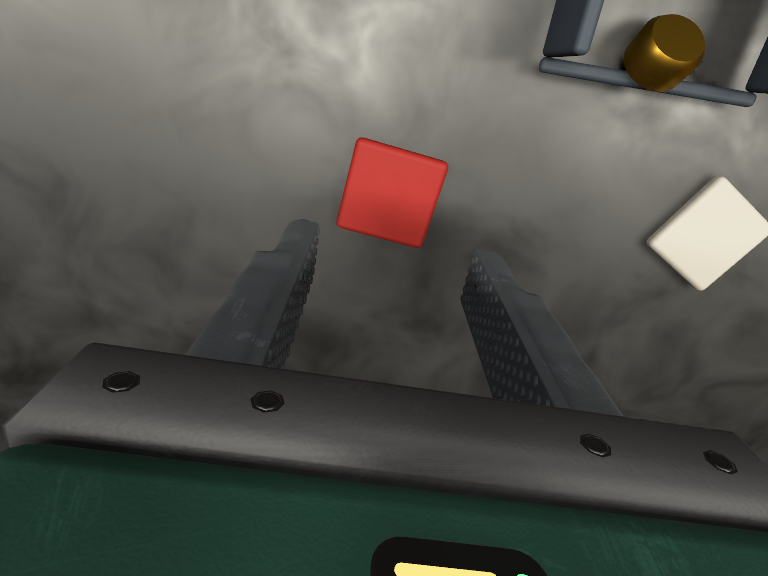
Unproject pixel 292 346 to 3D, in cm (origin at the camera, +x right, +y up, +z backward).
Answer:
(-7.0, -4.5, -35.5)

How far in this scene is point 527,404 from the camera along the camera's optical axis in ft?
0.256

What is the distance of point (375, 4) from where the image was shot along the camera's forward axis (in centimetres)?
26.0

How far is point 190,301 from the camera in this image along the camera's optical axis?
1.109ft

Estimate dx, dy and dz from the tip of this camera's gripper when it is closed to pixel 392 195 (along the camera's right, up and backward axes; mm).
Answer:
(2, 49, -110)

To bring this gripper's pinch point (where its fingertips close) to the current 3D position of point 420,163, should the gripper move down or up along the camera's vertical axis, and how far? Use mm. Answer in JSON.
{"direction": "up", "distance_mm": 67}

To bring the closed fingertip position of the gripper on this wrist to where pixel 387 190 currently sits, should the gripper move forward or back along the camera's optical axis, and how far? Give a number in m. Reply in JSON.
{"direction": "forward", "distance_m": 0.108}

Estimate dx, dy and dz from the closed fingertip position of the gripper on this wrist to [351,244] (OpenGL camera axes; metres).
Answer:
(-0.026, 0.020, -0.135)

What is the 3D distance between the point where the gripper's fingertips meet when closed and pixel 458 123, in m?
0.144

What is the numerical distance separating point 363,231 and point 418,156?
0.195 ft

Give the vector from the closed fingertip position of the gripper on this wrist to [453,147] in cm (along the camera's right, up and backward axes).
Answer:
(4.1, 7.9, -10.8)

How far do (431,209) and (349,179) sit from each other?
0.056 meters

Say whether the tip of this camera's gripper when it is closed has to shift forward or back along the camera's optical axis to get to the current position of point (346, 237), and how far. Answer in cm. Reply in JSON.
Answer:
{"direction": "forward", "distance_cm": 13.3}

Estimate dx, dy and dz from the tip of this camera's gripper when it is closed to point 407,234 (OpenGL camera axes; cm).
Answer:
(1.2, 2.6, -12.1)

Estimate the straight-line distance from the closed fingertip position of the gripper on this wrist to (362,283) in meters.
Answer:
0.149

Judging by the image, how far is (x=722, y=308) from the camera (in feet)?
1.131

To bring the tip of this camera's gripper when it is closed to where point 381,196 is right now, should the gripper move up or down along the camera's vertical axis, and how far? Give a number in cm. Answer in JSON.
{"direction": "up", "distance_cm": 4.8}

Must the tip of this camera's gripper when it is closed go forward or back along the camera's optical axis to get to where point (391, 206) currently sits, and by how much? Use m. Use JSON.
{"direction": "forward", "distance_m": 0.113}

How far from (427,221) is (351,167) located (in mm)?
60

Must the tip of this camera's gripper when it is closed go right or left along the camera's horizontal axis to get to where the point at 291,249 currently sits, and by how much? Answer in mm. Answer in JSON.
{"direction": "left", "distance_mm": 33}
